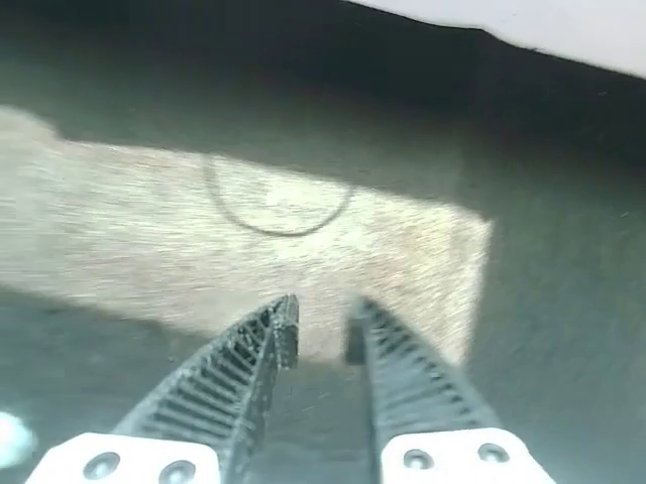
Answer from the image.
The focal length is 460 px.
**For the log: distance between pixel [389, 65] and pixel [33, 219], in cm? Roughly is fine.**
25

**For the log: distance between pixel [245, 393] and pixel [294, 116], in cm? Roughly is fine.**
24

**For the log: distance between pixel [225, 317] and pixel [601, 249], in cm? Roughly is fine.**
25

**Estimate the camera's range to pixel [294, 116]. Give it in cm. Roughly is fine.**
30

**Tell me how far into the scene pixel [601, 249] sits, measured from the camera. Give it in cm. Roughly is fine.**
31

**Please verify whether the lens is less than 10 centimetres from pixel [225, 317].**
No

